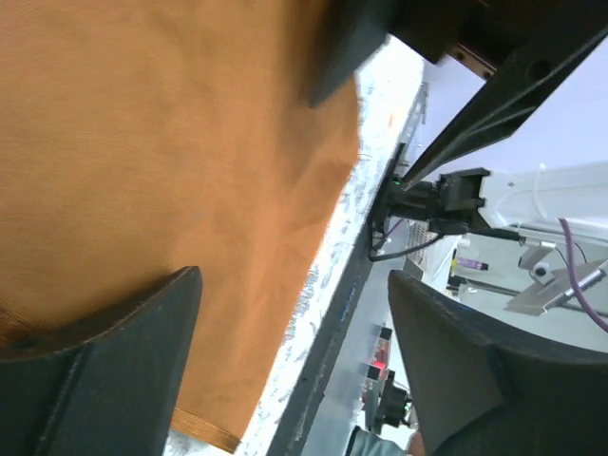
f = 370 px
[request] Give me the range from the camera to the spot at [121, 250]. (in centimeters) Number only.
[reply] 13
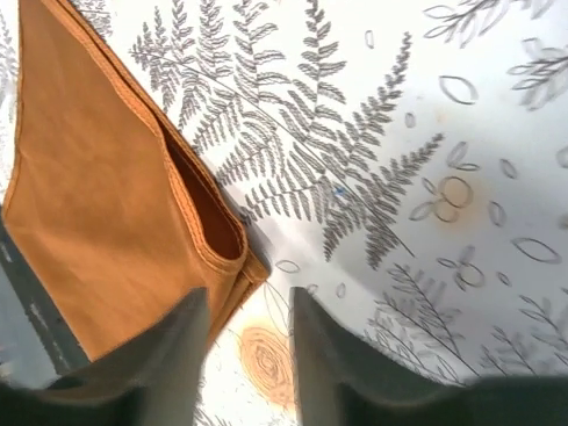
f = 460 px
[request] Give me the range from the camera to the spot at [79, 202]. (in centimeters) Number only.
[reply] 31
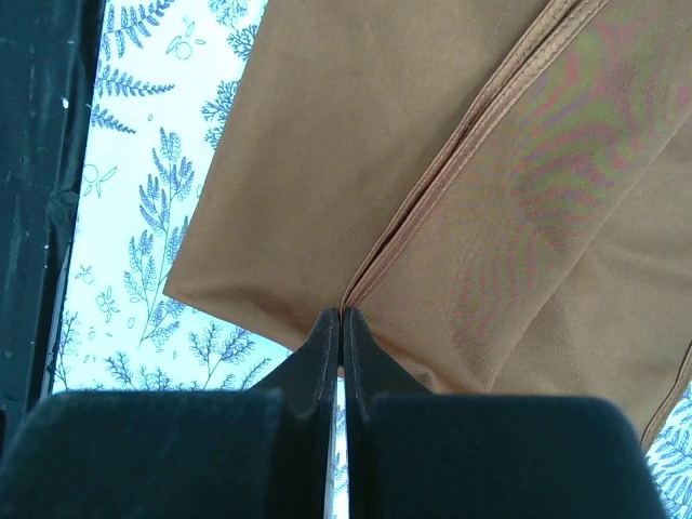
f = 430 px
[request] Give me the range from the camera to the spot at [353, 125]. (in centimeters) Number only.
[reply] 18
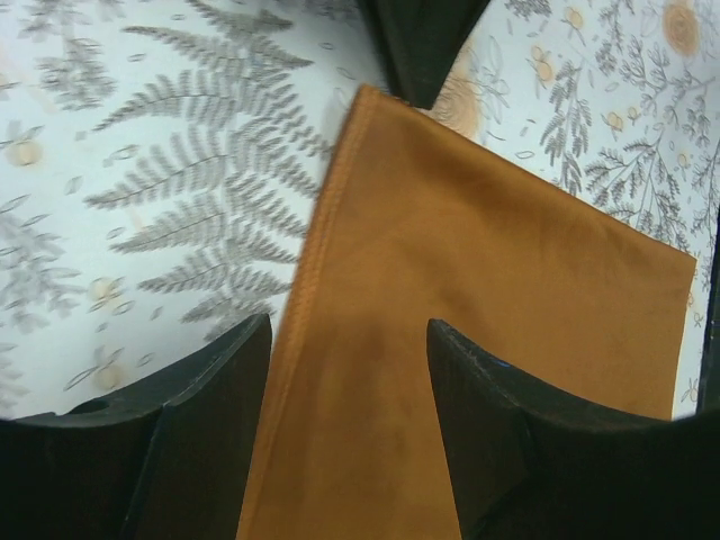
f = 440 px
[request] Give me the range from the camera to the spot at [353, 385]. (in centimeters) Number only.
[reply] 20
